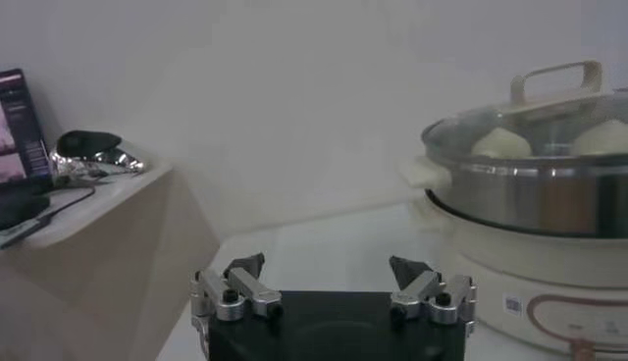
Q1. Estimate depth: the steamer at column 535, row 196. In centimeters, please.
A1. Around 27.8 cm.

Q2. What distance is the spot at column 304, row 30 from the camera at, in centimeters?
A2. Around 64.1 cm.

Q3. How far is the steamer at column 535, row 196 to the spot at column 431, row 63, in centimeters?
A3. Around 45.9 cm.

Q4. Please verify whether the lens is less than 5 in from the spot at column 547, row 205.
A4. No.

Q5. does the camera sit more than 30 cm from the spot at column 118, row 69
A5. Yes.

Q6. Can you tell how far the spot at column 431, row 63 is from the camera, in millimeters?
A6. Around 656 mm.

